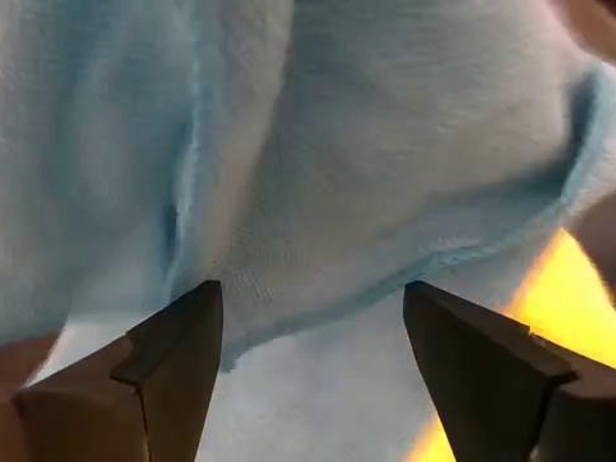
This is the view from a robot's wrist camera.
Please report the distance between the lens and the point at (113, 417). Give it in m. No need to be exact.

0.05 m

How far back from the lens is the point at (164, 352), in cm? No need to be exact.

7 cm

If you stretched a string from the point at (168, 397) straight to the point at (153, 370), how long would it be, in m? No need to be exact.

0.01 m

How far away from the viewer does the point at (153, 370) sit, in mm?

61 mm

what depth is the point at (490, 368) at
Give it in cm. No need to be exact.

7 cm

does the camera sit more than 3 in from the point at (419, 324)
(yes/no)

yes

